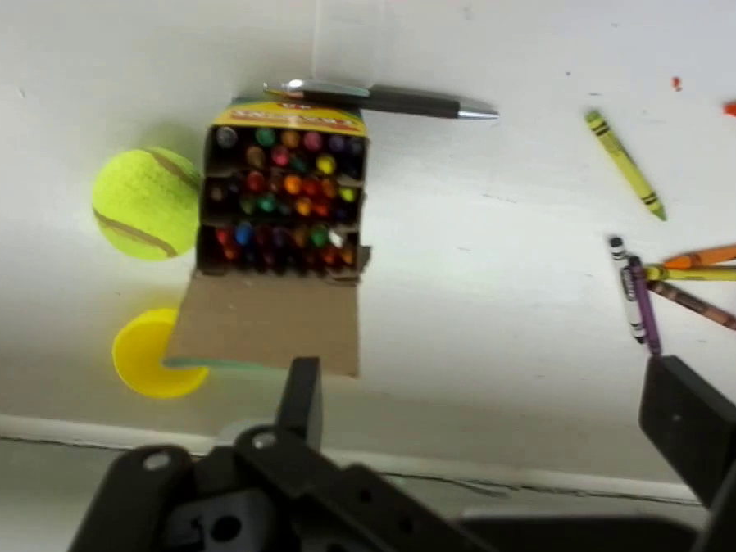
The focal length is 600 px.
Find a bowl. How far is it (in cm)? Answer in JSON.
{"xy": [143, 364], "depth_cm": 38.7}
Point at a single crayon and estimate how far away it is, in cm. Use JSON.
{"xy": [626, 168], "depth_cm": 37.0}
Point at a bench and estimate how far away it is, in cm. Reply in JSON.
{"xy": [492, 205], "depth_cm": 37.9}
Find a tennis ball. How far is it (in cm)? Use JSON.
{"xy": [147, 203], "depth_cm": 31.0}
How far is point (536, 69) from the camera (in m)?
0.34
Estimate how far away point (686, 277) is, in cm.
40.6
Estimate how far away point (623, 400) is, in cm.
45.8
